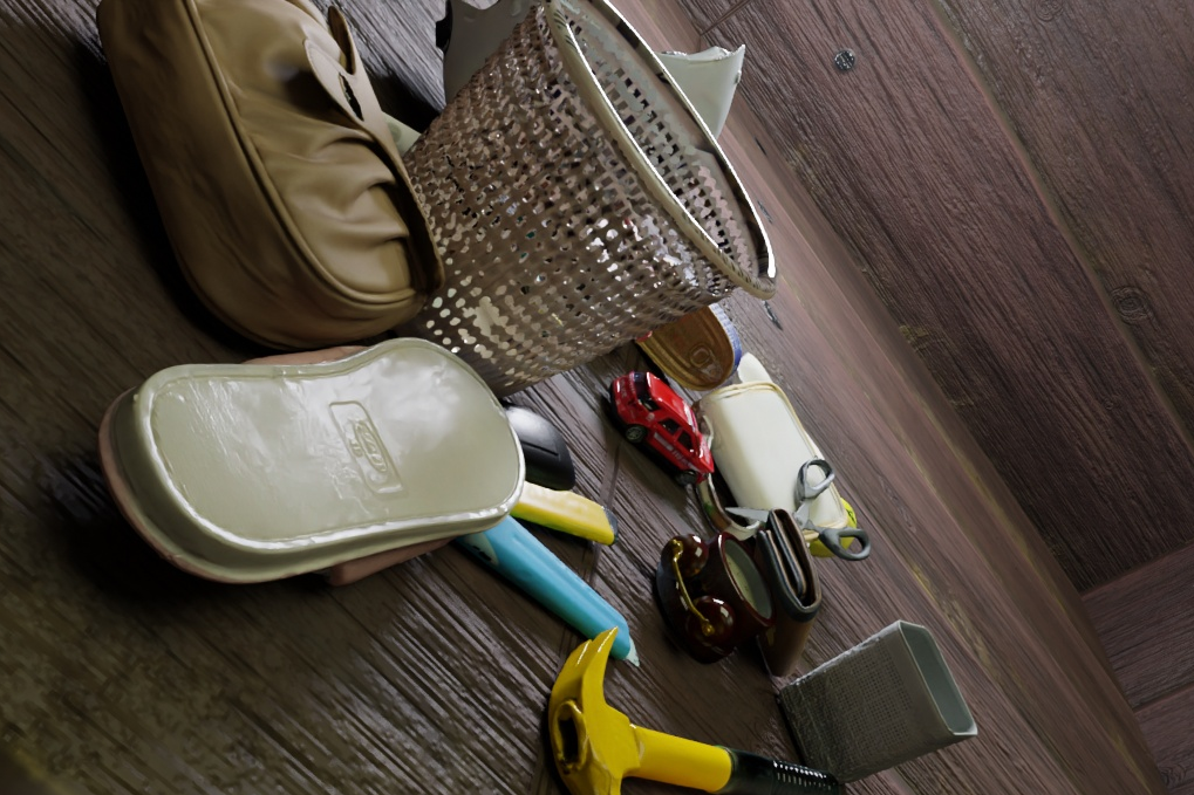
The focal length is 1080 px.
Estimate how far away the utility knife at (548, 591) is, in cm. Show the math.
Opposite edges: (464, 536), (639, 665)
Actual span across the view ~ 12.4 cm
Apparent span = sqrt((639 - 464)**2 + (665 - 536)**2) = 217 px
Distance from the camera = focal length * actual span / apparent span = 1080 * 12.4 / 217 = 61.7 cm
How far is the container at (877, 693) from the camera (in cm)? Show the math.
Opposite edges: (796, 748), (950, 671)
Actual span across the view ~ 13.2 cm
Apparent span = sqrt((950 - 796)**2 + (748 - 671)**2) = 172 px
Distance from the camera = focal length * actual span / apparent span = 1080 * 13.2 / 172 = 82.9 cm
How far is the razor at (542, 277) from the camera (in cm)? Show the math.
Opposite edges: (542, 218), (545, 337)
Actual span across the view ~ 9.1 cm
Apparent span = sqrt((545 - 542)**2 + (337 - 218)**2) = 119 px
Distance from the camera = focal length * actual span / apparent span = 1080 * 9.1 / 119 = 82.6 cm
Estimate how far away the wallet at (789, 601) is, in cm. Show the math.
Opposite edges: (778, 508), (787, 674)
Actual span across the view ~ 12.7 cm
Apparent span = sqrt((787 - 778)**2 + (674 - 508)**2) = 166 px
Distance from the camera = focal length * actual span / apparent span = 1080 * 12.7 / 166 = 82.6 cm
